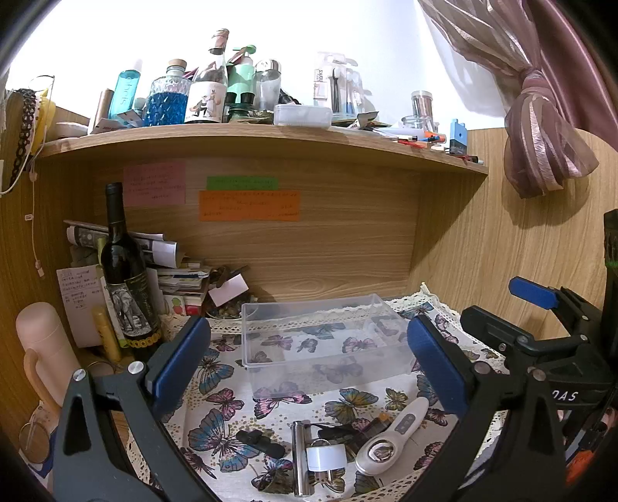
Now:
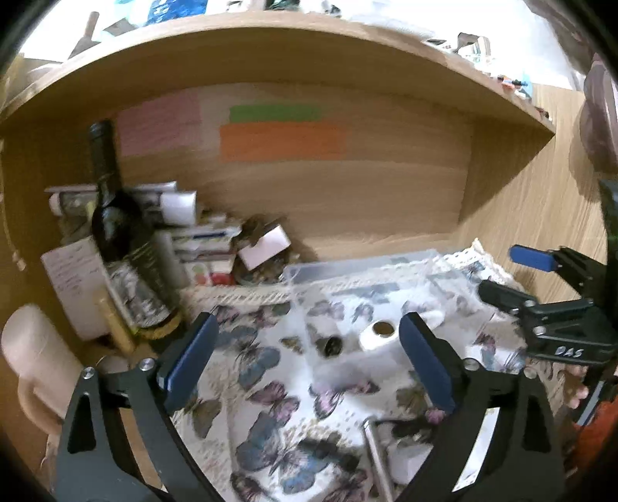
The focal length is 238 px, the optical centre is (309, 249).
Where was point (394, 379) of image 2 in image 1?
[326, 394]
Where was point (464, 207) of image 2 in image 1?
[414, 256]
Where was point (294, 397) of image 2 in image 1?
[240, 400]
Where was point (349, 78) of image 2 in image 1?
[295, 155]
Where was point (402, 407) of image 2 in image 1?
[330, 416]
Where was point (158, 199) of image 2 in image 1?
[150, 244]
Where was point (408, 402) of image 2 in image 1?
[335, 412]
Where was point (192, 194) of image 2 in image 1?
[174, 244]
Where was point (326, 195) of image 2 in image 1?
[283, 250]
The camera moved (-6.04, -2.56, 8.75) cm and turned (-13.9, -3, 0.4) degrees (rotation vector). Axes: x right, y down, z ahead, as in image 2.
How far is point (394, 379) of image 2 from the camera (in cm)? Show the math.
In image 1: (326, 394)
Lens distortion: too large to triangulate
Depth by eye ≈ 23.9 cm
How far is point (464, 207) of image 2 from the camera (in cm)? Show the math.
In image 1: (414, 256)
Lens distortion: too large to triangulate
Depth by eye ≈ 47.7 cm
